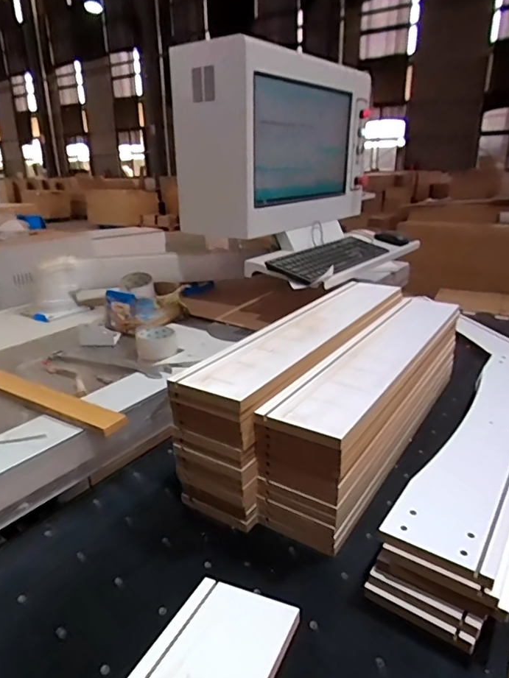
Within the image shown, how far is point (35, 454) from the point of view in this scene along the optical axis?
2.120ft

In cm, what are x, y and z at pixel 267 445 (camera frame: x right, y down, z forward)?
(1.7, 14.0, 61.2)

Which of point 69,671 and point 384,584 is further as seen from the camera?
point 384,584

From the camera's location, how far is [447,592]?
0.501m

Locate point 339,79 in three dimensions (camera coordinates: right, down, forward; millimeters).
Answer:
(239, -729, 1352)

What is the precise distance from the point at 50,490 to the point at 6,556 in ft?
0.317

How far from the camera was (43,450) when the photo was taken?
65.6 centimetres

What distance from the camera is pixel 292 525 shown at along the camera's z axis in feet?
2.091

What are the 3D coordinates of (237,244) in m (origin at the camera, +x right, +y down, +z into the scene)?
(-0.045, -0.247, 1.235)

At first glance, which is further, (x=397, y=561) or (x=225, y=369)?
(x=225, y=369)

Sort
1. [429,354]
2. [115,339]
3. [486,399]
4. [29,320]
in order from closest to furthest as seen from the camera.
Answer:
[486,399], [429,354], [115,339], [29,320]

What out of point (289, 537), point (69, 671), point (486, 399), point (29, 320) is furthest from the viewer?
point (29, 320)

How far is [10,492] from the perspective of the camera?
0.611m

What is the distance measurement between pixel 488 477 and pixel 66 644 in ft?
1.879

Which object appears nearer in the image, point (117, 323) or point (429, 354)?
point (429, 354)

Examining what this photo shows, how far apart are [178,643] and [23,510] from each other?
0.978 ft

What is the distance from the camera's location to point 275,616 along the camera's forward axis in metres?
0.503

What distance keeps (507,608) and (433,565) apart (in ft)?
0.242

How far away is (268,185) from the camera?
43.20 inches

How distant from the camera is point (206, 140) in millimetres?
1109

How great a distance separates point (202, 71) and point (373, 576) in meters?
1.009

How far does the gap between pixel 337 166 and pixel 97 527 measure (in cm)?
111.4

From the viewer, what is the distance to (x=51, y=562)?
0.600 meters
